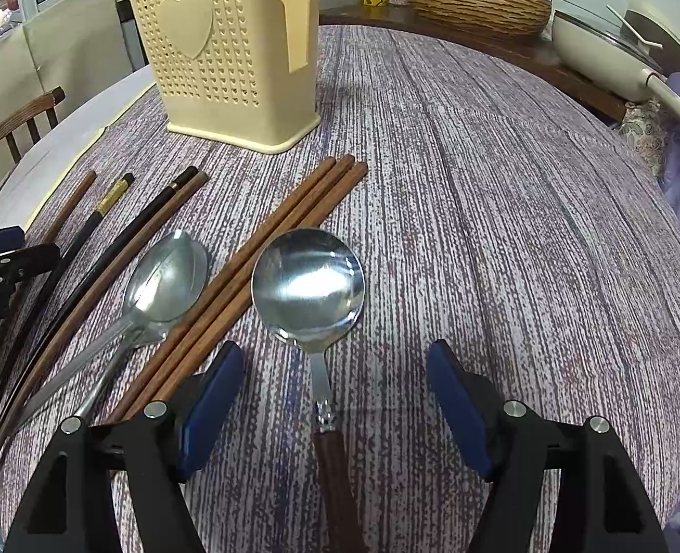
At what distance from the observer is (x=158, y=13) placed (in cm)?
13.3

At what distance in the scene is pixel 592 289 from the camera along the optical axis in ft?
0.458

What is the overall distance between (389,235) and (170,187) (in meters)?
0.136

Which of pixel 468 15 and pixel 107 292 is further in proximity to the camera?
pixel 468 15

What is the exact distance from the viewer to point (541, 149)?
221 mm

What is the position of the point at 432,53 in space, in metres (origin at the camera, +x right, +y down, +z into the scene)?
(0.134, -0.315, 0.362)

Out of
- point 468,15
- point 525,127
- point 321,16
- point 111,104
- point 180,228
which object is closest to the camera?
point 180,228

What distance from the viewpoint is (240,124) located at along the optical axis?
0.641 ft

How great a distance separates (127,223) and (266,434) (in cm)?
15.2

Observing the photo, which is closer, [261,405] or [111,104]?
[261,405]

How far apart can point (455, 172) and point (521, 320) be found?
0.355 ft

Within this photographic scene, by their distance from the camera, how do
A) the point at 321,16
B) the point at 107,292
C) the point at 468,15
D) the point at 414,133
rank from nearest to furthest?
the point at 107,292 → the point at 414,133 → the point at 468,15 → the point at 321,16

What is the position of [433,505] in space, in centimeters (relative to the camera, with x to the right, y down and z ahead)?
(3.3, 8.2, 8.9)

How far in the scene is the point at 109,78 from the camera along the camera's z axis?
0.637 metres

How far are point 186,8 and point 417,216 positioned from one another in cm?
19.3

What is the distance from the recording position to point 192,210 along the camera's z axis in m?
0.171

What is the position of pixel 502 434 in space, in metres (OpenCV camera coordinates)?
(0.040, 0.039, 0.065)

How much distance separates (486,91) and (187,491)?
1.335ft

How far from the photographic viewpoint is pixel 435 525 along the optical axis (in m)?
0.085

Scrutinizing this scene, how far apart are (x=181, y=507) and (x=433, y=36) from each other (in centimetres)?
73.9

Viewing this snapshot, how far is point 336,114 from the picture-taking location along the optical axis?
0.235m

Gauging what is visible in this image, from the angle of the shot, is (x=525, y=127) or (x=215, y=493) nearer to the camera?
(x=215, y=493)

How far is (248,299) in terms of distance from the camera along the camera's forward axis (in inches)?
5.36
